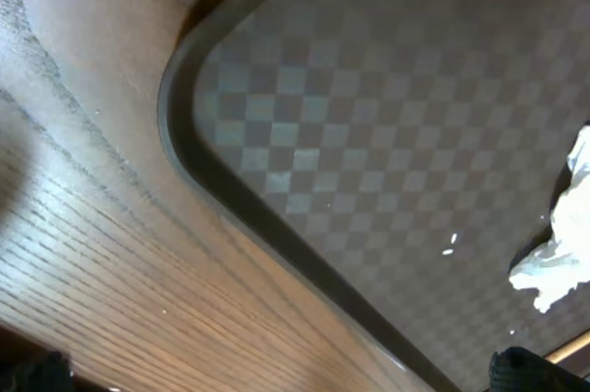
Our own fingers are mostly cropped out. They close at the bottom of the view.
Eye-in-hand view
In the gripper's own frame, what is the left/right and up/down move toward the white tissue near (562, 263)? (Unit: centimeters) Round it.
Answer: right: 18 centimetres, down: 8 centimetres
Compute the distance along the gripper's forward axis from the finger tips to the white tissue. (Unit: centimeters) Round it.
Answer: approximately 17 centimetres
